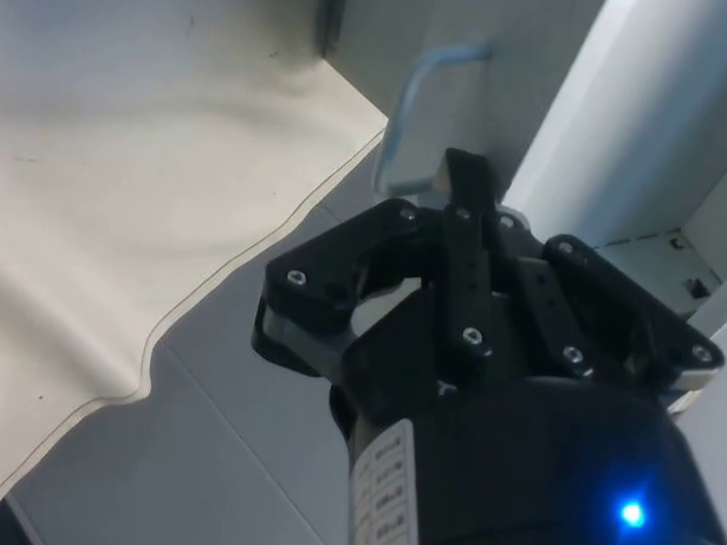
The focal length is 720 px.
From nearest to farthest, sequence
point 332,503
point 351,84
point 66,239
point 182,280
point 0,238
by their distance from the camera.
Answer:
point 0,238, point 66,239, point 351,84, point 182,280, point 332,503

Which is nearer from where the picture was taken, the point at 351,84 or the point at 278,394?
the point at 351,84

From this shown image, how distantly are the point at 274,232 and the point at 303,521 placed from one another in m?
0.669

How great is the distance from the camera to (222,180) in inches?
23.42

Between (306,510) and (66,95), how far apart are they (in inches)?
36.27

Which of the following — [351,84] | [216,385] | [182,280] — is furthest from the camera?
[216,385]

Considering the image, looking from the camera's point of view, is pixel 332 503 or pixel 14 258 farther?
pixel 332 503

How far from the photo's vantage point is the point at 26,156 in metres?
0.448

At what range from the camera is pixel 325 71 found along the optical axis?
586 mm

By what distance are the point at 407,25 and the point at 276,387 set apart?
0.897m

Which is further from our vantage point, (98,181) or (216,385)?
(216,385)

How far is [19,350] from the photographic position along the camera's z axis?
0.569 meters

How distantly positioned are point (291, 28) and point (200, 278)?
257 millimetres

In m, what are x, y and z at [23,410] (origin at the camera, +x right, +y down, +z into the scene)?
(-0.296, 0.120, 0.629)

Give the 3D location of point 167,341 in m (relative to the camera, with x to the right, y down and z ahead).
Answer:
(-0.368, 0.129, 1.351)

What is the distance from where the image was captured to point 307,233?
1360 millimetres

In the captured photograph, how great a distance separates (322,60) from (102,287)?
10.02 inches

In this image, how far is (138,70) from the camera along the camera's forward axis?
18.10 inches

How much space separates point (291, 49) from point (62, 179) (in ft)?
0.622

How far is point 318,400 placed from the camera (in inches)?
49.96

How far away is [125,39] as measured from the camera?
17.25 inches

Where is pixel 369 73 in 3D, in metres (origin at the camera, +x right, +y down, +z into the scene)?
(0.004, -0.150, 0.548)

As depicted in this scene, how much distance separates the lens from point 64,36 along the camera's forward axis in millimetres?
408
